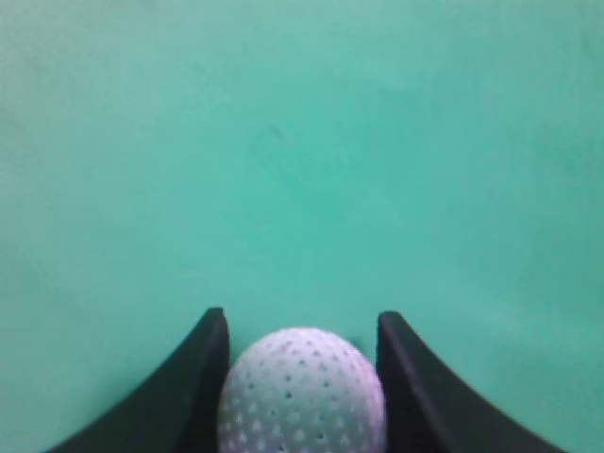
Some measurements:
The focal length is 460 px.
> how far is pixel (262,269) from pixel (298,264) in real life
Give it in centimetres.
1.3 centimetres
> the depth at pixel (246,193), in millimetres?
155 millimetres
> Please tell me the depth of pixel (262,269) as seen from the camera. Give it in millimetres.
163 millimetres
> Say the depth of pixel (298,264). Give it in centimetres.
16.2 centimetres
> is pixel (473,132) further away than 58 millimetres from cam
yes
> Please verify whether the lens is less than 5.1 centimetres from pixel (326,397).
no
